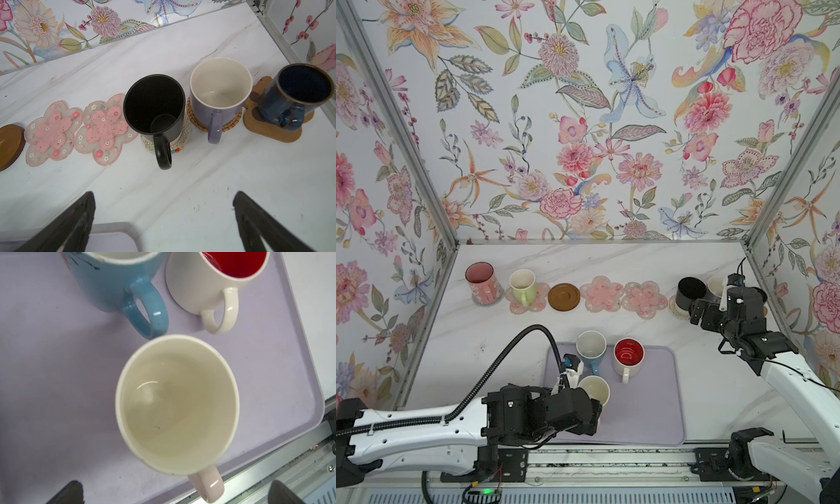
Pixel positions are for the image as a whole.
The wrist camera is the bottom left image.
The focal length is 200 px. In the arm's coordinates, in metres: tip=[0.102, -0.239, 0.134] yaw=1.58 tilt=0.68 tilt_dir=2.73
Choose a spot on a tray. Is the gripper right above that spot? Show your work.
Tray: at (17, 345)
Spot straight below the gripper: (162, 481)
Offset right in the picture ≈ -0.113 m
Offset up in the picture ≈ 0.095 m
Picture right, in the arm's axes = (cos(yaw), sin(yaw)) = (cos(1.58), sin(1.58)) = (-0.009, 1.000)
Picture up, in the arm's axes = (-sin(yaw), cos(yaw)) = (-1.000, -0.009)
Move = offset right × picture right + offset up × picture up = -0.113 × (-0.009, 1.000) + 0.095 × (-1.000, -0.009) = (-0.094, -0.114) m
Target = tip + move = (0.102, -0.239) + (-0.094, -0.114) = (0.008, -0.353) m
Length of the move = √((-0.094)² + (-0.114)²) = 0.148 m
Lined up (within 0.02 m)? 0.148 ≥ 0.02, so no
